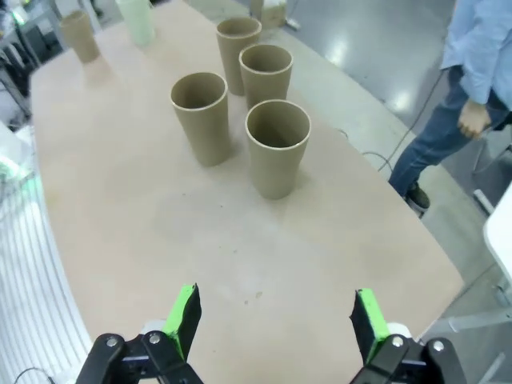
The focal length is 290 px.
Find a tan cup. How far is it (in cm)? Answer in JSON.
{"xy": [278, 126], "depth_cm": 42.3}
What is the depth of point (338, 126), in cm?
168.1
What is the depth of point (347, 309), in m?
0.409
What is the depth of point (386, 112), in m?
1.743
